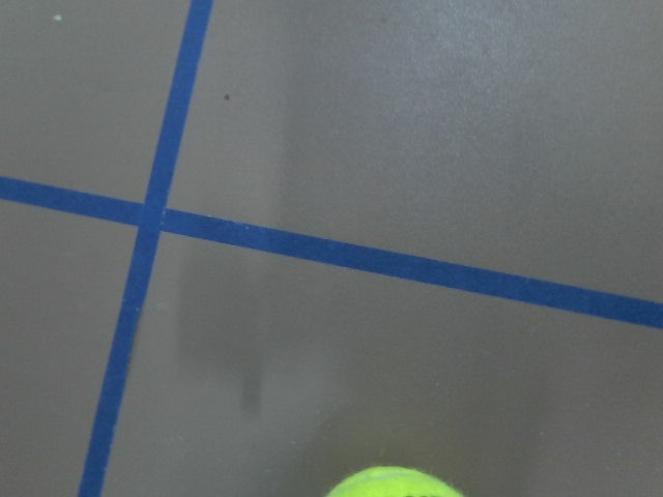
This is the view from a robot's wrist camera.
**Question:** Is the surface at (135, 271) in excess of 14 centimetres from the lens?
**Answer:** yes

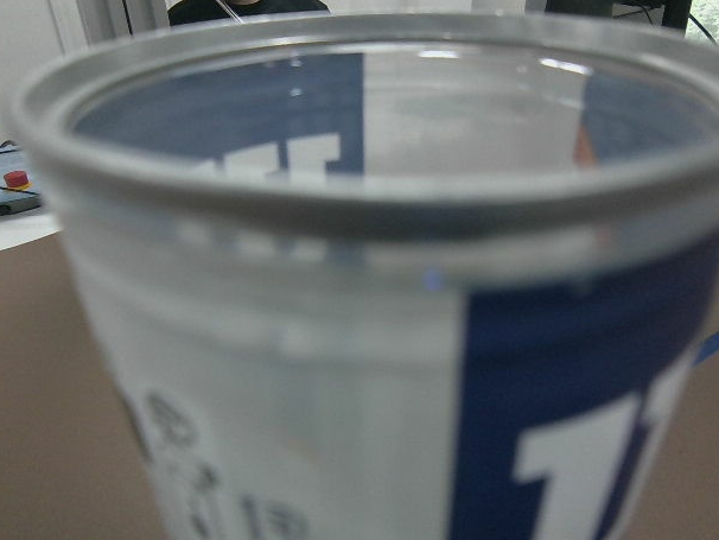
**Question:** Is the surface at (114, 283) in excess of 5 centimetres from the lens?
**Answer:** yes

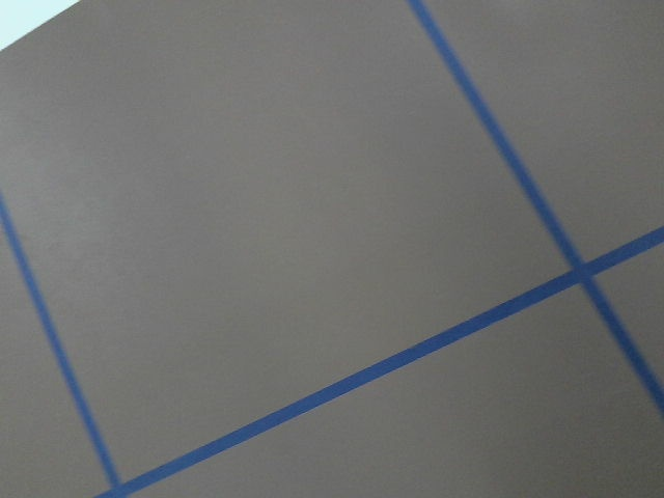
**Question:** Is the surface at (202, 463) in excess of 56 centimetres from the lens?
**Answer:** no

